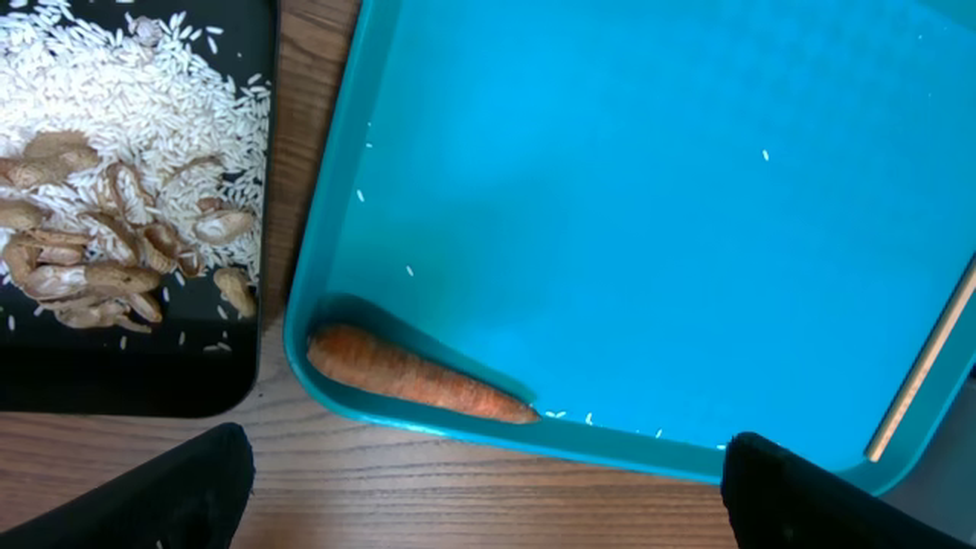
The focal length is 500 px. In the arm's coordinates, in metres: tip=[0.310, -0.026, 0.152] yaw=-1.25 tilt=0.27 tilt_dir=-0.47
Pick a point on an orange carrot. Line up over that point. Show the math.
Orange carrot: at (420, 375)
Going straight down, the gripper lands at: (424, 260)
Gap right in the image ≈ -0.005 m
Gap up in the image ≈ -0.052 m
Image right, in the arm's axes = (cos(yaw), sin(yaw)) = (cos(-1.25), sin(-1.25)) = (0.315, -0.949)
Image up, in the arm's axes = (-sin(yaw), cos(yaw)) = (0.949, 0.315)
Move = gap right * image right + gap up * image up = -0.005 * (0.315, -0.949) + (-0.052) * (0.949, 0.315) = (-0.051, -0.012) m
Target = tip + move = (0.310, -0.026) + (-0.051, -0.012) = (0.259, -0.038) m
Length of the move = sqrt((-0.051)^2 + (-0.012)^2) = 0.052 m
Lined up already (within 0.02 m)? 0.052 >= 0.02, so no
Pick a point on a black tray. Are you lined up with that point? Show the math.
Black tray: at (139, 388)
Going straight down, the gripper lands at: (424, 260)
Gap right in the image ≈ -0.127 m
Gap up in the image ≈ -0.047 m
Image right, in the arm's axes = (cos(yaw), sin(yaw)) = (cos(-1.25), sin(-1.25)) = (0.315, -0.949)
Image up, in the arm's axes = (-sin(yaw), cos(yaw)) = (0.949, 0.315)
Move = gap right * image right + gap up * image up = -0.127 * (0.315, -0.949) + (-0.047) * (0.949, 0.315) = (-0.085, 0.106) m
Target = tip + move = (0.310, -0.026) + (-0.085, 0.106) = (0.225, 0.080) m
Length of the move = sqrt((-0.085)^2 + 0.106^2) = 0.136 m
Lined up (within 0.02 m)? 0.136 >= 0.02, so no
